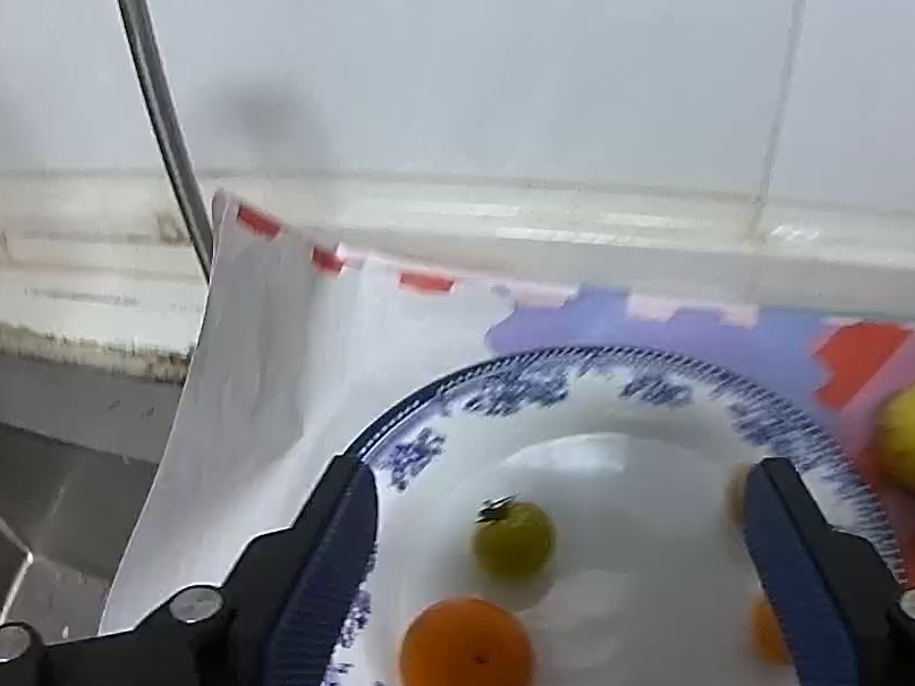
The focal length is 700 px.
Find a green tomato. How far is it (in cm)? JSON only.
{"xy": [514, 536], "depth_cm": 22.4}
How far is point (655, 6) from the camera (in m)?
0.259
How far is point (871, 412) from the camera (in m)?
0.297
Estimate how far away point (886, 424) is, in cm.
26.0
